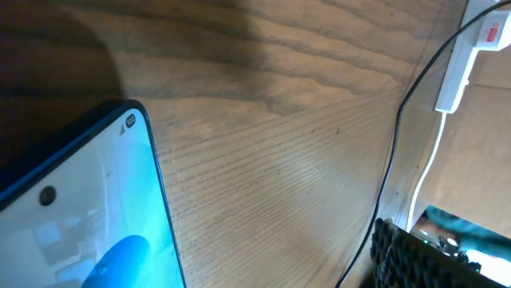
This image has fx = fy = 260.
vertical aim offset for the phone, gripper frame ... Up: 2 cm
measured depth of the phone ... 7 cm
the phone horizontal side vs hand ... Left
